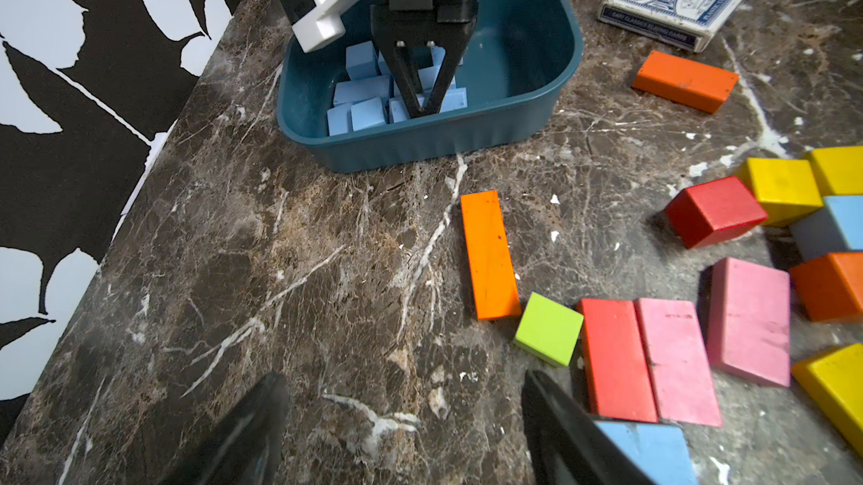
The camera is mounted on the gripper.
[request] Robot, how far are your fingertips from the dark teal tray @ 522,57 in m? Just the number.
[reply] 0.311
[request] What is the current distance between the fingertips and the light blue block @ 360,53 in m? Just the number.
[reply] 0.313
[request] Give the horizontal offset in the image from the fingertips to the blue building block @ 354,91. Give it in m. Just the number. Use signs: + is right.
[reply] -0.046
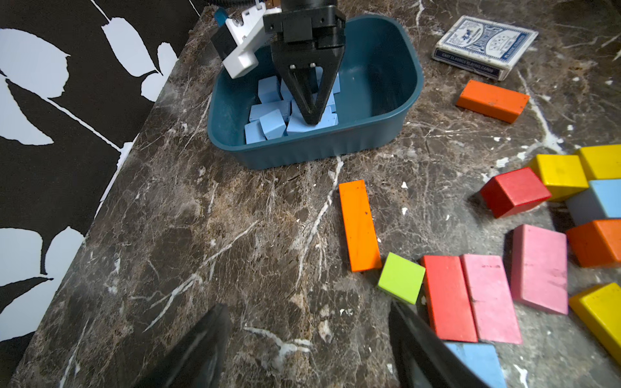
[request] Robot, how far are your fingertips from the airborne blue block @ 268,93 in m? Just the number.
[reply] 0.290
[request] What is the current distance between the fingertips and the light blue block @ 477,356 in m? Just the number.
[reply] 0.160
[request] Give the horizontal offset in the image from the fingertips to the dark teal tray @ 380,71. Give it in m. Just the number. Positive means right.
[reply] +0.108
